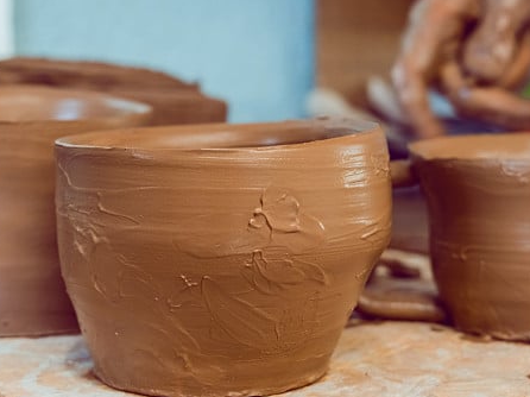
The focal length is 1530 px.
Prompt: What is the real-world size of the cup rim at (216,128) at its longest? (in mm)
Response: ~123 mm

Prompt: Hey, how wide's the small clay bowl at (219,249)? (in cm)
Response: ~11.6 cm

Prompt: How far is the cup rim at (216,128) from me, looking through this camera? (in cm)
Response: ~60.5 cm

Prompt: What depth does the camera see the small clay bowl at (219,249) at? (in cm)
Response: ~52.1 cm

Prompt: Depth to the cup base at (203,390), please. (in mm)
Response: ~540 mm

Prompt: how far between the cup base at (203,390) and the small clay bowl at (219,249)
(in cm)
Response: ~5.5 cm

